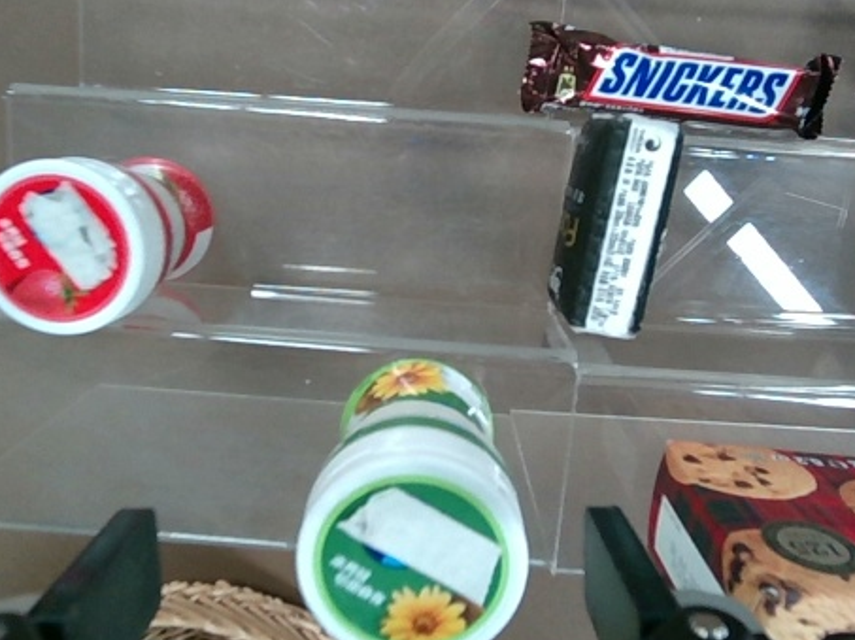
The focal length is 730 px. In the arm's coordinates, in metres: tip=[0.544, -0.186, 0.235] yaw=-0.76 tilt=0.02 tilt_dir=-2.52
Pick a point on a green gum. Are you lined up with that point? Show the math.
Green gum: at (414, 538)
Where the gripper would land: (377, 491)
Gap right in the image: about 0.008 m
Gap up in the image: about -0.012 m
Image right, in the arm's axes = (cos(yaw), sin(yaw)) = (cos(-0.76), sin(-0.76)) = (0.725, -0.689)
Image up, in the arm's axes = (-sin(yaw), cos(yaw)) = (0.689, 0.725)
Move = gap right * image right + gap up * image up = 0.008 * (0.725, -0.689) + (-0.012) * (0.689, 0.725) = (-0.002, -0.014) m
Goal = tip + move = (0.544, -0.186) + (-0.002, -0.014) = (0.542, -0.200) m
Length of the move = sqrt((-0.002)^2 + (-0.014)^2) = 0.014 m
Lined up (within 0.02 m)? 0.014 < 0.02, so yes
